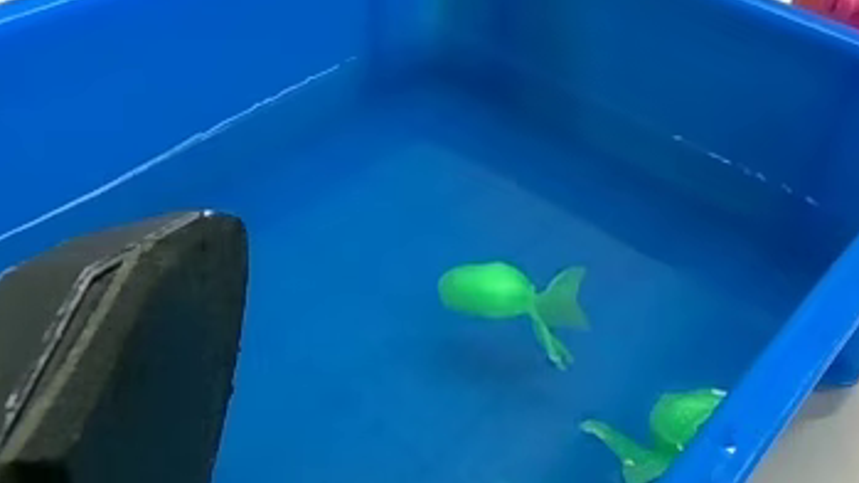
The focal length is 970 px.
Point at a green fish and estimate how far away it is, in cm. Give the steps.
Pixel: (486, 289)
Opposite edges: (471, 264), (585, 326)
Span in pixels = √((585 - 471)² + (326 - 264)²) = 130 px
Actual span ≈ 3.5 cm
Distance from the camera = focal length × actual span / span in pixels = 970 × 3.5 / 130 = 26.1 cm
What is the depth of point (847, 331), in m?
0.175
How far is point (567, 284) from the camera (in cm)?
27.1
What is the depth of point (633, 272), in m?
0.281
